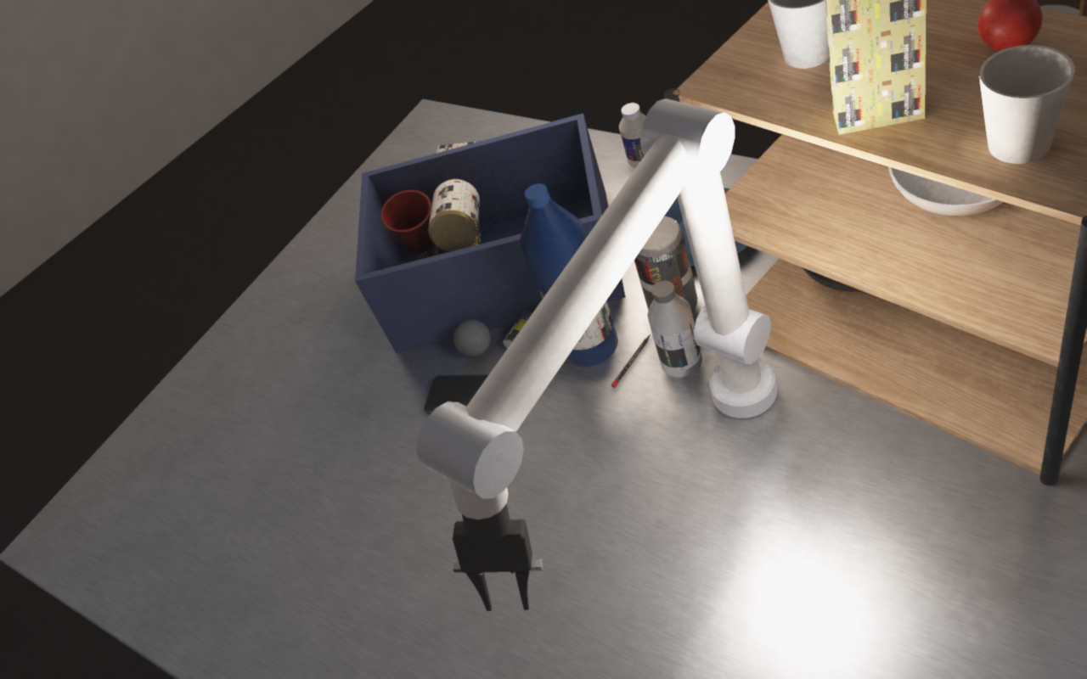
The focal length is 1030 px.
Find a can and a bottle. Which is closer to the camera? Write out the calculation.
Can: at (454, 216), depth ≈ 155.4 cm
Bottle: at (632, 133), depth ≈ 175.1 cm
Depths: 155.4 < 175.1
Closer to the camera: can
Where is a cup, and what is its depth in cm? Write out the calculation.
Pixel: (408, 216)
Edge pixels: (405, 191), (408, 251)
Apparent size = √((408 − 405)² + (251 − 191)²) = 60 px
Physical size ≈ 9.7 cm
Depth = focal length × physical size ÷ apparent size = 1030 × 9.7 ÷ 60 = 166.5 cm
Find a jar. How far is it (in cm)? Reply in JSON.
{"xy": [666, 262], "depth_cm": 145.8}
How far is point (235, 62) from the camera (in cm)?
391.1
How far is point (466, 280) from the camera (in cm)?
155.8
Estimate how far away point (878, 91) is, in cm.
104.9
